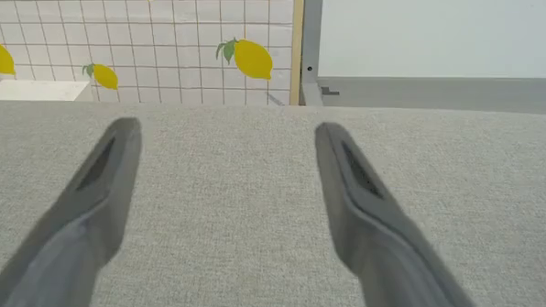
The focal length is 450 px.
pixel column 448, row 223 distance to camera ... 0.326 m
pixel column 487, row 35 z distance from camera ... 1.089 m
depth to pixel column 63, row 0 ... 0.866 m
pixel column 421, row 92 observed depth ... 1.177 m
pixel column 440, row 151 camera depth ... 0.400 m
